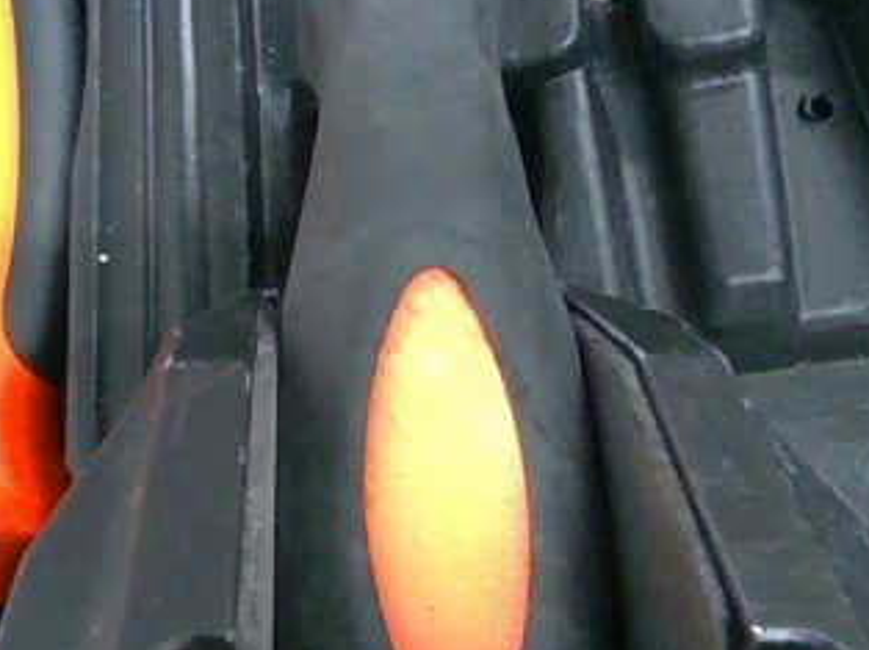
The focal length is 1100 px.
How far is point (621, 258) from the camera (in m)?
0.10
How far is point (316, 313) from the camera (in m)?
0.08
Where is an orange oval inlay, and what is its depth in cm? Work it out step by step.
Pixel: (435, 518)
Edges: (365, 527), (531, 510)
Apparent span = √((531 - 365)² + (527 - 510)²) = 167 px
Real span ≈ 1.1 cm
Distance = focal length · real span / apparent span = 1100 · 1.1 / 167 = 7.2 cm
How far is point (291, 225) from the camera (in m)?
0.11
